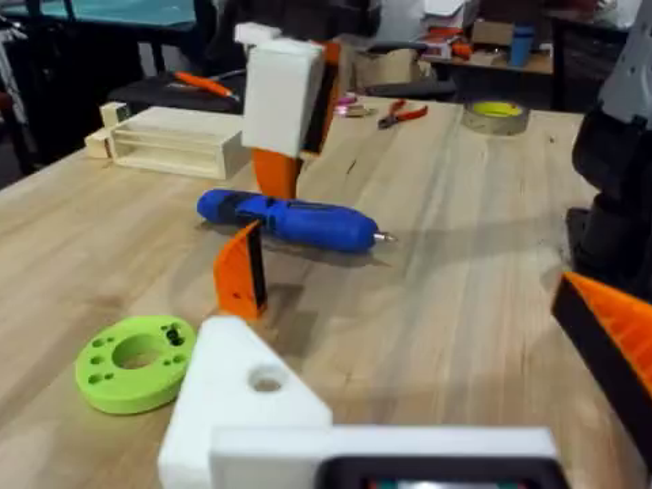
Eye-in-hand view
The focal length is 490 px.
Give an estimate of the distance between the pale wooden box seen at x=177, y=140 and the bare white holder seen at x=245, y=395. Give it in m.
0.605m.
Depth to the pale wooden box seen at x=177, y=140, please. Give it in m.
0.677m.
Distance of the tape roll seen at x=495, y=114 relative to the lime-green disc seen at x=136, y=363? Give it in m.
0.661m.
which one is more distant the bare white holder seen at x=245, y=395 or the tape roll seen at x=495, y=114
The tape roll.
In this picture, how far from the camera is pixel x=463, y=405? Give it in m.
0.347m.
What's the camera's distance to pixel x=573, y=317? Give it in m.
0.194m.
I'd like to know which is nearer the camera: the lime-green disc seen at x=136, y=363 or pixel x=294, y=264.
The lime-green disc seen at x=136, y=363.
